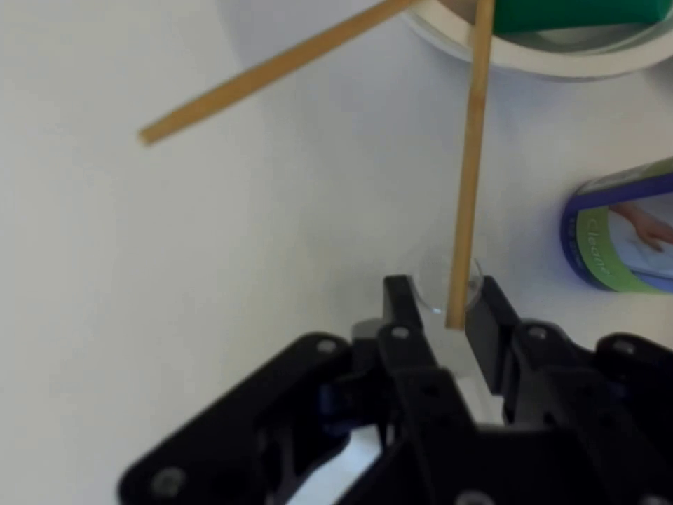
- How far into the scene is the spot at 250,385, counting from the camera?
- about 10.6 cm
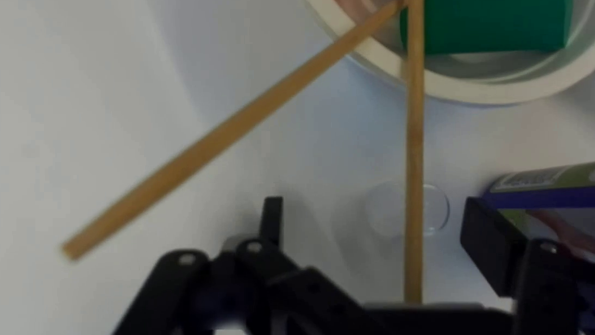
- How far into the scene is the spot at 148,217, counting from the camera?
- about 16.7 cm
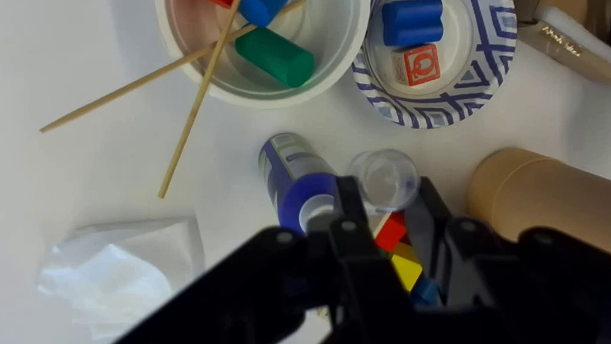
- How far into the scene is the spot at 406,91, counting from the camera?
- about 41.9 cm
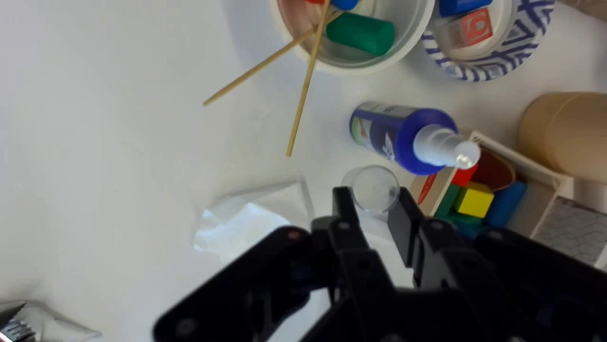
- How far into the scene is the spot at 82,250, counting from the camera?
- about 39.0 cm
